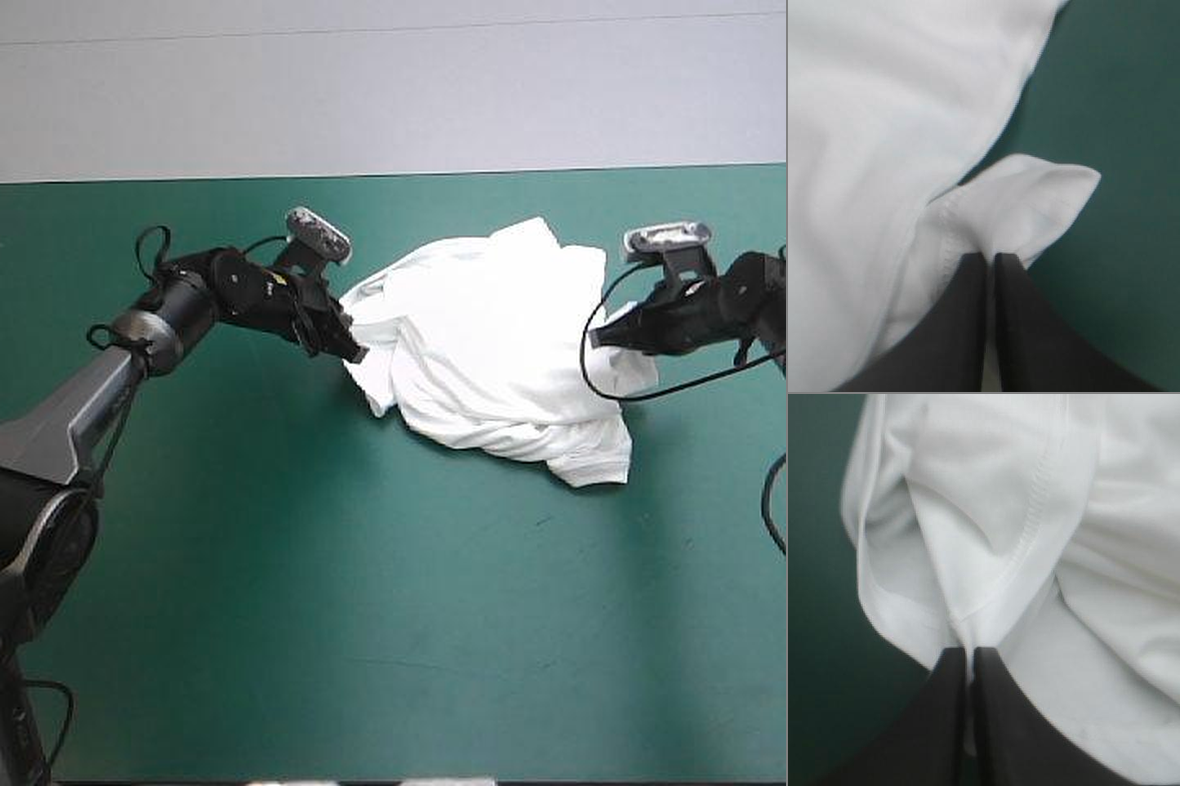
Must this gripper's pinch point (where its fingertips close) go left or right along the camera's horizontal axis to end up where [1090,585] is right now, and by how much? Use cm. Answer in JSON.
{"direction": "right", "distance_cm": 5.0}

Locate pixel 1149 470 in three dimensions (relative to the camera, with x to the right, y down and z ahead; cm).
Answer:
(7.5, -5.4, 18.4)

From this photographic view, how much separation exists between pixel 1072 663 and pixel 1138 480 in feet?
0.28

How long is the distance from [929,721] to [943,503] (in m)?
0.11

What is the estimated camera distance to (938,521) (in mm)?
172

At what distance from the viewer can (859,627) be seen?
7.36 inches

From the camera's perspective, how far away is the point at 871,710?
182 millimetres

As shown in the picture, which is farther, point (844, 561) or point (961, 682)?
point (844, 561)

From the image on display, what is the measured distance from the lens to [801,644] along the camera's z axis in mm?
184

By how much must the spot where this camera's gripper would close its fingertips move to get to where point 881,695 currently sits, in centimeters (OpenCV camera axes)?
(-4.2, 2.1, 6.0)

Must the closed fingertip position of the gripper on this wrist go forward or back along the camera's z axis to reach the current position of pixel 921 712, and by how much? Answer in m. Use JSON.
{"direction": "back", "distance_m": 0.039}

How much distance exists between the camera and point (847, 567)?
193mm

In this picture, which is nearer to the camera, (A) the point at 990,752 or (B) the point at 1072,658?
(A) the point at 990,752

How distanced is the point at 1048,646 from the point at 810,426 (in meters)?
0.17

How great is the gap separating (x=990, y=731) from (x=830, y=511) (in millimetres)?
158

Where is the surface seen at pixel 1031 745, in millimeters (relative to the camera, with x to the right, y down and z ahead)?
(8, 27, 71)

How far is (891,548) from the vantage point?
0.18 m

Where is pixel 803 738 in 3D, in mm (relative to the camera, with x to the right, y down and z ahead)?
(-78, 64, 175)

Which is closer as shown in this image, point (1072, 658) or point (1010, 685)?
point (1010, 685)

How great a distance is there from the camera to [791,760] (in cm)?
17.3

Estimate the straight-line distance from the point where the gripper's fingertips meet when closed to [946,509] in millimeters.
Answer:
81

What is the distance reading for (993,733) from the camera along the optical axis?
0.08 m

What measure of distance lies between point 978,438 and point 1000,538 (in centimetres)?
4.5

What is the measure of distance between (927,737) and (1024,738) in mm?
17

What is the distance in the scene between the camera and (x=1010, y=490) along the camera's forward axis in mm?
172
